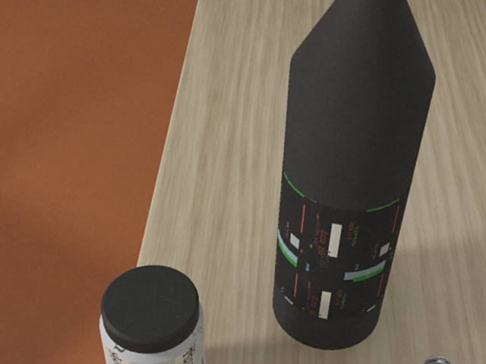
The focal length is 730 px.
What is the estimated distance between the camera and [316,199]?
1.533 feet

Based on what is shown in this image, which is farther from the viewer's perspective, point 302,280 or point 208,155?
point 208,155

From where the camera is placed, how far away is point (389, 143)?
42.9 cm

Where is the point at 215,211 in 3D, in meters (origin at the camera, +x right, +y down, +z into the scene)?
(-0.026, 0.028, 0.678)

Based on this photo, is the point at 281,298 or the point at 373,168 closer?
the point at 373,168

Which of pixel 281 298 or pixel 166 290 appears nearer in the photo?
pixel 166 290

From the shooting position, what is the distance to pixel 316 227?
483mm

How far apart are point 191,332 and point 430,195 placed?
32.9 centimetres

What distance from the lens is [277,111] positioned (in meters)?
0.791

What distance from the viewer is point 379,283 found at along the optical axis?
532 millimetres

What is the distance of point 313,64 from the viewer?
1.379 ft

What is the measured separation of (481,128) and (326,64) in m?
0.417

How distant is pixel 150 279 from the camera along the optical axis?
477mm

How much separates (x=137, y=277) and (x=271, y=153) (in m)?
0.294

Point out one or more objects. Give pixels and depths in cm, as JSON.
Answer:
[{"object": "jar", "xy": [152, 318], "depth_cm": 45.4}]

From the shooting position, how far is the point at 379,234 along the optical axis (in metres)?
0.486

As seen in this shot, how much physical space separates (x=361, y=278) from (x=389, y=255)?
0.026m

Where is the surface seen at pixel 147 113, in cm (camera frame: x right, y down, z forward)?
(-27.6, -19.9, 211.6)
